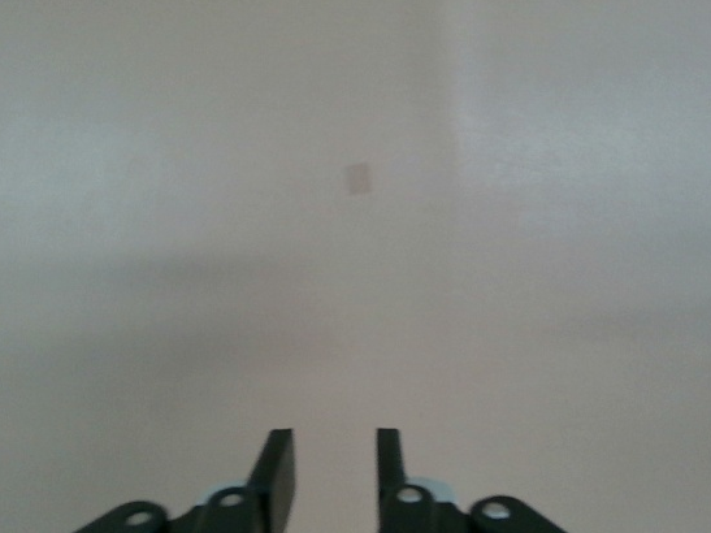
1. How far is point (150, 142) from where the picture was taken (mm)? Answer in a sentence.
I'd say 507 millimeters.
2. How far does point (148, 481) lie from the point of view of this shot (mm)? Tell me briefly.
568 millimeters or so.
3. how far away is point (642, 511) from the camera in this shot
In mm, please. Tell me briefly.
Roughly 556 millimeters from the viewpoint.
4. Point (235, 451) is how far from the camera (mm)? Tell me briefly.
About 559 millimeters from the camera.
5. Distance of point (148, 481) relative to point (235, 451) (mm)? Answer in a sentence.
I get 107 millimeters.
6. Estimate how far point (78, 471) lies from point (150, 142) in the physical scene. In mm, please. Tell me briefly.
Roughly 375 millimeters in a straight line.
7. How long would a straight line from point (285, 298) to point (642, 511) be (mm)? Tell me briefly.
About 467 millimeters.
